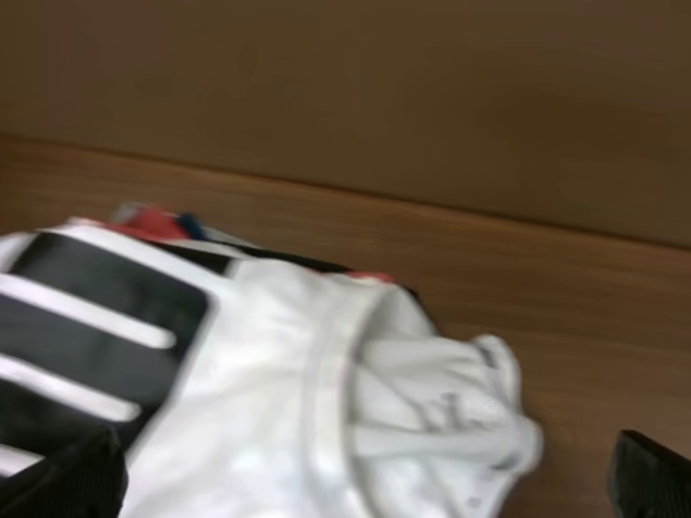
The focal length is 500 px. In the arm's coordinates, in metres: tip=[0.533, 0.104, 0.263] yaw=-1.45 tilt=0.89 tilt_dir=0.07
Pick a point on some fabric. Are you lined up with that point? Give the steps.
Fabric: pixel (327, 432)
Where the gripper would land if it went straight down: (346, 484)
Gap right in the picture ≈ -0.009 m
Gap up in the picture ≈ 0.020 m
Picture right, in the arm's axes = (cos(yaw), sin(yaw)) = (cos(-1.45), sin(-1.45)) = (0.121, -0.993)
Picture up, in the arm's axes = (-sin(yaw), cos(yaw)) = (0.993, 0.121)
Move = gap right * picture right + gap up * picture up = -0.009 * (0.121, -0.993) + 0.020 * (0.993, 0.121) = (0.019, 0.011) m
New position = tip + move = (0.533, 0.104) + (0.019, 0.011) = (0.552, 0.115) m
Length of the move = sqrt(0.019^2 + 0.011^2) = 0.022 m
Lined up (within 0.02 m)? 0.022 >= 0.02, so no
